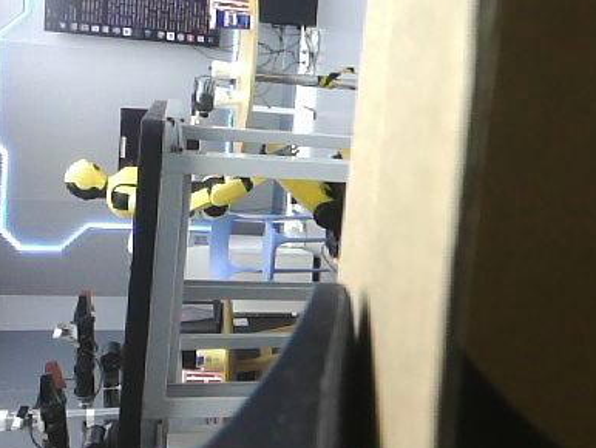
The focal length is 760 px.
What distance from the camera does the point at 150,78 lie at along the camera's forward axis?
6618 millimetres

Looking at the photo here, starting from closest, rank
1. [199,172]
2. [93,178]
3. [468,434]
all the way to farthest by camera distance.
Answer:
[468,434] → [199,172] → [93,178]

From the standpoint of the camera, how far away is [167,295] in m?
2.087

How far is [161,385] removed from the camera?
82.89 inches

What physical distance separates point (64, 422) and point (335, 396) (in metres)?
2.399

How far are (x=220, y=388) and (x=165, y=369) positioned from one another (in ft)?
0.579

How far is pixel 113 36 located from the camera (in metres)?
6.480

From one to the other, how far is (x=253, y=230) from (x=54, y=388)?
3792 mm

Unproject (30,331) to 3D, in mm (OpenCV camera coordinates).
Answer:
(-2265, 890, 6936)

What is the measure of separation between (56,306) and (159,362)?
5326mm

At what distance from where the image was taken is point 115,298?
278.45 inches

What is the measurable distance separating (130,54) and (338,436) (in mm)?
6788

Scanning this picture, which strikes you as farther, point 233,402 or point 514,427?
point 233,402

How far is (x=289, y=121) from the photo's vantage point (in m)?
5.963

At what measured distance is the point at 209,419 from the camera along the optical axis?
2.317 metres

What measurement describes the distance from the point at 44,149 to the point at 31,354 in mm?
1675

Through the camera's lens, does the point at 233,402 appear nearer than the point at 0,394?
Yes

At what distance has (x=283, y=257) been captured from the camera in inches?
241.50

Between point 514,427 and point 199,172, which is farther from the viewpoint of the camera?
point 199,172

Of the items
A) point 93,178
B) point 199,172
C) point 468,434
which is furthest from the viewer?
point 93,178

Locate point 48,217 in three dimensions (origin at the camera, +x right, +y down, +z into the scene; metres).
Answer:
(-2.134, -0.078, 6.858)

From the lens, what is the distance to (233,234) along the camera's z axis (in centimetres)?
606.1

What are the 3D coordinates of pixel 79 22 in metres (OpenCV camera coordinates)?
(-1.802, -1.673, 6.367)
